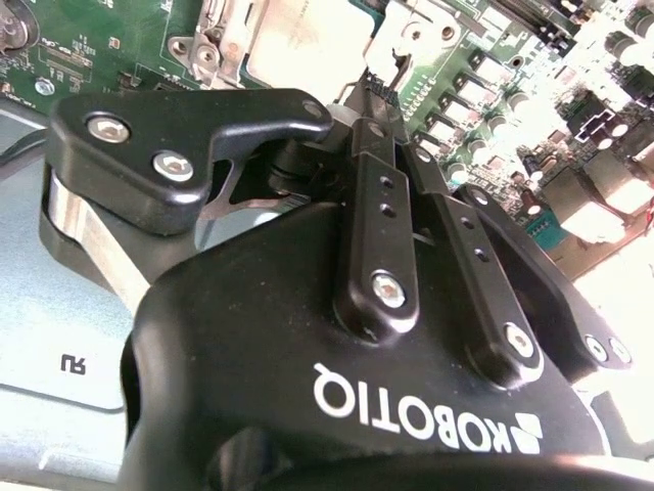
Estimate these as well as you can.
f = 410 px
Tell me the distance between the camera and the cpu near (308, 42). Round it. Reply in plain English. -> The distance from the camera to the cpu near (308, 42) is 0.16 meters.
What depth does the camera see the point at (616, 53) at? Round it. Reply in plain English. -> The point at (616, 53) appears at a camera distance of 0.16 meters.
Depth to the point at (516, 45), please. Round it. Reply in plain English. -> The z-distance from the camera to the point at (516, 45) is 0.16 meters.
